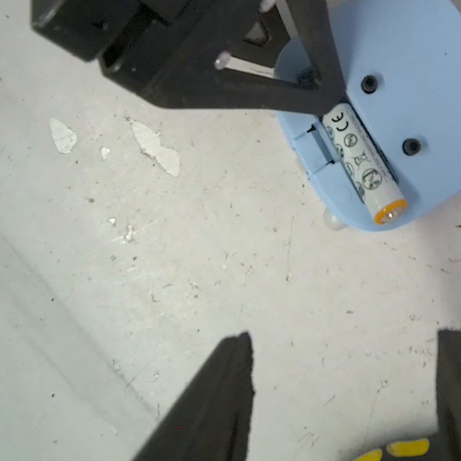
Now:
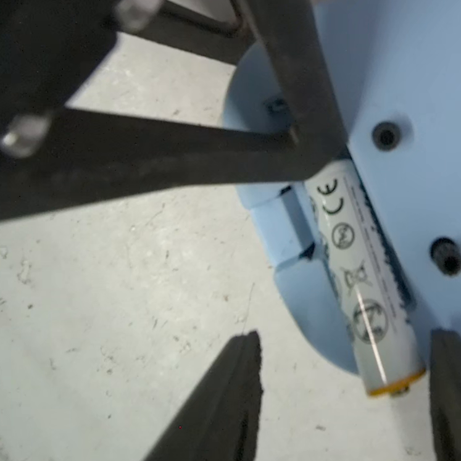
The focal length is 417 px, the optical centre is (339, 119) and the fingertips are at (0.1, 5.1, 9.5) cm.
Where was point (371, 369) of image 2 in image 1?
[376, 204]
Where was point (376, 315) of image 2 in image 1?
[375, 175]
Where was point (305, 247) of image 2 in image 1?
[328, 160]
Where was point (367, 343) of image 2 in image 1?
[372, 190]
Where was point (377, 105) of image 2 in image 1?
[361, 68]
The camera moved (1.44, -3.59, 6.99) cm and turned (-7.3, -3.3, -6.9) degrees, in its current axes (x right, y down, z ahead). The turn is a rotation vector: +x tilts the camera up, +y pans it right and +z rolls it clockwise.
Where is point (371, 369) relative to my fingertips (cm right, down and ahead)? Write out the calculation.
Same point in image 1: (376, 204)
Lens distortion: small
Without the rotation = (376, 204) rotated by (7.3, 3.3, 6.9) degrees = (392, 155)
Parallax in y = 155 − 369 = -214 px
Pixels from centre = 155 − 119 = 36 px
Depth = (focal length × move down − pixels from centre × move ahead) / parallax = (417 × (-3.59) − 36 × 6.99) / (-214) = (-1497.03 − 251.64) / (-214) = -1748.67 / (-214) = 8.2 cm
Right of the camera ≈ 0.6 cm
Down from the camera ≈ 4.6 cm
From the fingertips = (right, down, depth) − fingertips = (0.6, 4.6, 8.2) − (0.1, 5.1, 9.5) = (0.5, -0.5, -1.3) cm
Between the fingers? maybe
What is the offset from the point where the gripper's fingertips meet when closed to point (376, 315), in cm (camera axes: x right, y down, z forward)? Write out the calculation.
Same point in image 1: (375, 175)
Lens distortion: small
Without the rotation = (375, 175) rotated by (7.3, 3.3, 6.9) degrees = (395, 127)
Parallax in y = 127 − 315 = -188 px
Pixels from centre = 127 − 119 = 8 px
Depth = (focal length × move down − pixels from centre × move ahead) / parallax = (417 × (-3.59) − 8 × 6.99) / (-188) = (-1497.03 − 55.92) / (-188) = -1552.95 / (-188) = 8.3 cm
Right of the camera ≈ 0.8 cm
Down from the camera ≈ 3.7 cm
From the fingertips = (right, down, depth) − fingertips = (0.8, 3.7, 8.3) − (0.1, 5.1, 9.5) = (0.7, -1.4, -1.2) cm
Between the fingers? no
